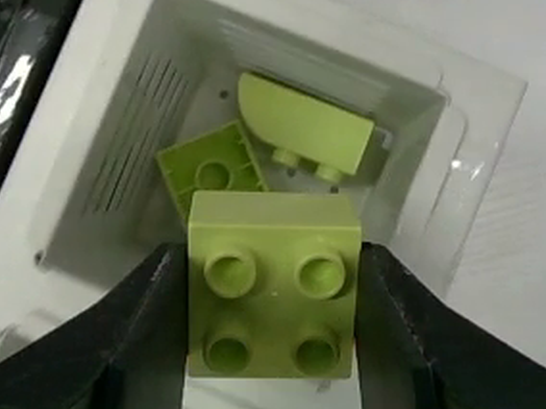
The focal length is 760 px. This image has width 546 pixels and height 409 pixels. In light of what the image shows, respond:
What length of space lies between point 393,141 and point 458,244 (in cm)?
8.5

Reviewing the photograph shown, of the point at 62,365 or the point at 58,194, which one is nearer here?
the point at 62,365

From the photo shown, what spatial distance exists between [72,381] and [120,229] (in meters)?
0.156

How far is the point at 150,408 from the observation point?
0.111 meters

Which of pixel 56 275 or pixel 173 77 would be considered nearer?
pixel 56 275

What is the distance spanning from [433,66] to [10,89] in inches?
4.00

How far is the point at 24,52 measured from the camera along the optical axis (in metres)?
0.181

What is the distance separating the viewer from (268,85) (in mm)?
250

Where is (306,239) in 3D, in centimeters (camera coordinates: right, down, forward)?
(0.6, 0.6, 13.7)

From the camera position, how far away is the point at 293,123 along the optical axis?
0.250 meters

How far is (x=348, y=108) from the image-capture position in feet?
0.826

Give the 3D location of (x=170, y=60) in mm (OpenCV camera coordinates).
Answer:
(-29, -41, 215)

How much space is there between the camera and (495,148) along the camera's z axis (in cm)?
17.8

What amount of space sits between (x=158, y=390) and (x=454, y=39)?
229 mm

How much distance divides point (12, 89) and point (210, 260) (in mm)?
79

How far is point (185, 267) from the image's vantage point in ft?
0.466

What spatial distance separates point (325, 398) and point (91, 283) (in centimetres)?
6.1

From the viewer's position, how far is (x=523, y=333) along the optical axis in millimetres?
304

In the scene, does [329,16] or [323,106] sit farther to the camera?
[323,106]

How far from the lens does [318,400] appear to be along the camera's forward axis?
7.03 inches

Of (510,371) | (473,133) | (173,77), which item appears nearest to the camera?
(510,371)

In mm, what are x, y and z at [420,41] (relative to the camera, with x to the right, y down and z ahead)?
(35, -39, 178)

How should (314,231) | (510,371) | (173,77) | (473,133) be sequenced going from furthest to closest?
1. (173,77)
2. (473,133)
3. (314,231)
4. (510,371)
